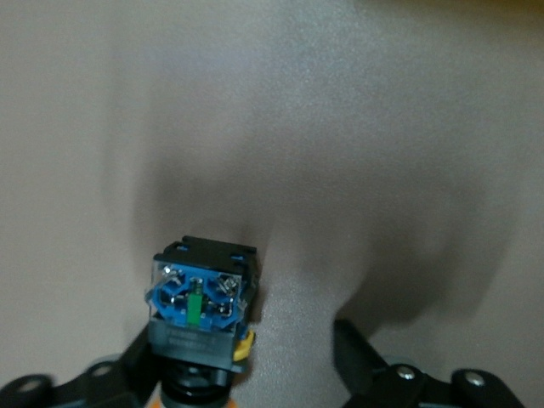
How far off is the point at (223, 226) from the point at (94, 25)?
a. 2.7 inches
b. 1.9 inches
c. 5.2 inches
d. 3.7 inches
d.
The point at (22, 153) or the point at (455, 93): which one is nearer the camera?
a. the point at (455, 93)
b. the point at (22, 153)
a.
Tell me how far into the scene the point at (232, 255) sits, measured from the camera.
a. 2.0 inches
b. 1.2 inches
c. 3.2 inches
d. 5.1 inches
d.
